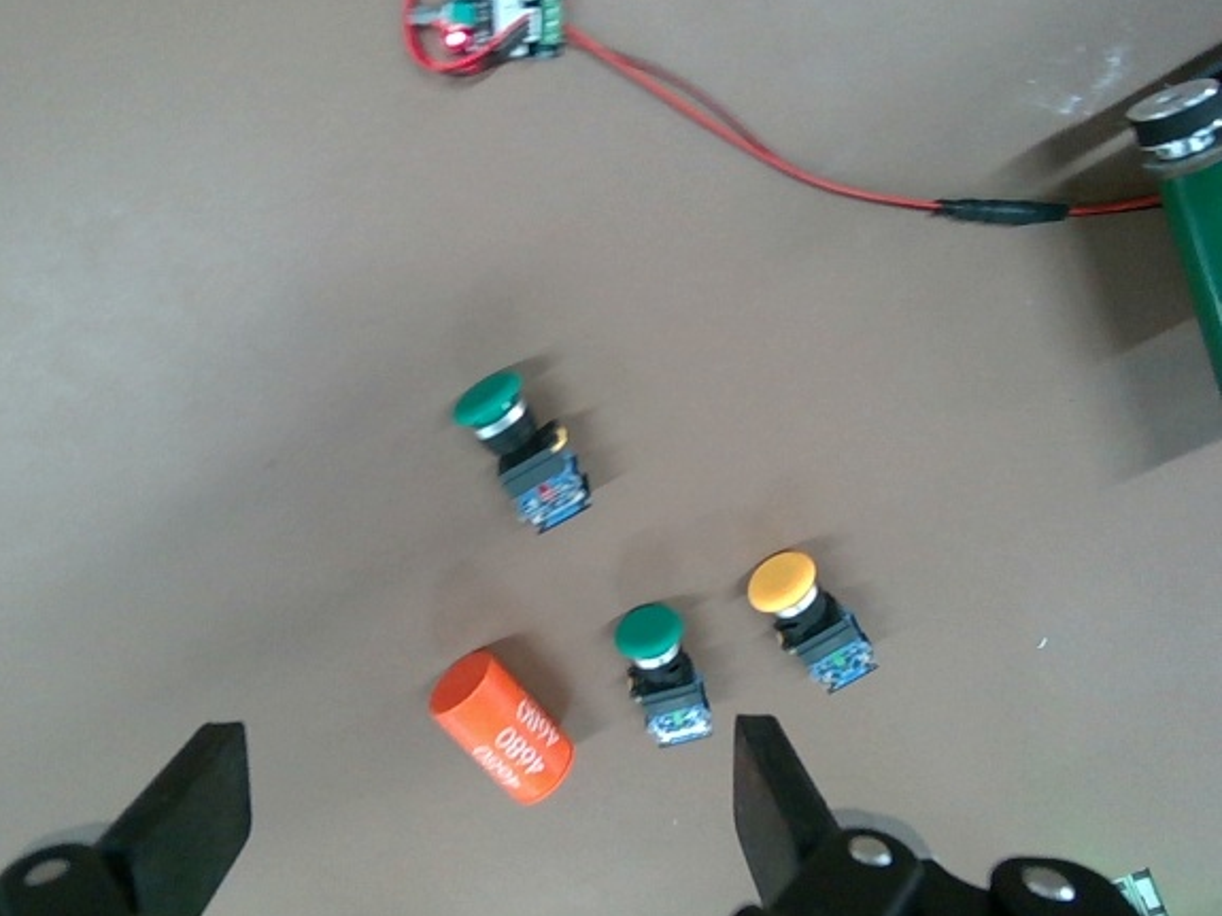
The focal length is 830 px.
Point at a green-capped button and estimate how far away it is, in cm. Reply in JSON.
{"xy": [491, 396], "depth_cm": 39.7}
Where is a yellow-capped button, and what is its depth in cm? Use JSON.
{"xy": [785, 577], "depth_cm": 43.8}
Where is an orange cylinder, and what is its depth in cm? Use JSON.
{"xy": [483, 708], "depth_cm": 44.9}
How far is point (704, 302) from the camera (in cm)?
40.5
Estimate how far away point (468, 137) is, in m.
0.377
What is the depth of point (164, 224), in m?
0.393
